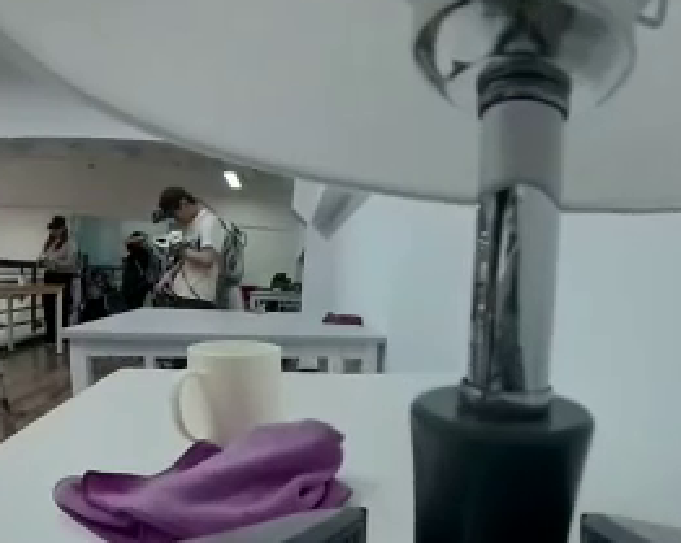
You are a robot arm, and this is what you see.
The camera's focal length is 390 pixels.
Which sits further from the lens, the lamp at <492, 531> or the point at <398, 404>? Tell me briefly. That's the point at <398, 404>.
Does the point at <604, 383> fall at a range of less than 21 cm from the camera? nope
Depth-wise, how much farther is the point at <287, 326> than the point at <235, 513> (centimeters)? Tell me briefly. Depth difference is 123.7 cm.
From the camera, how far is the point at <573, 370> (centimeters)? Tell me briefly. That's 36.2 cm.
